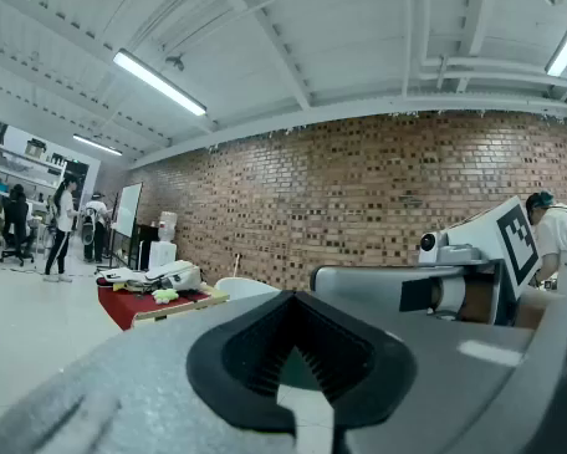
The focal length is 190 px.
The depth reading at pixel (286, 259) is 1.89 meters.
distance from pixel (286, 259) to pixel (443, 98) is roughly 2.21 meters
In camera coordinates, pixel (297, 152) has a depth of 1.95 meters.
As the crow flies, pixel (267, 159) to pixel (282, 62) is 1.07 meters.
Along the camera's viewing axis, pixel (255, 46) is 1.31 meters out.
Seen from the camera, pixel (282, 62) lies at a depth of 1.33 meters.
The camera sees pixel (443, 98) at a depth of 1.16 meters.
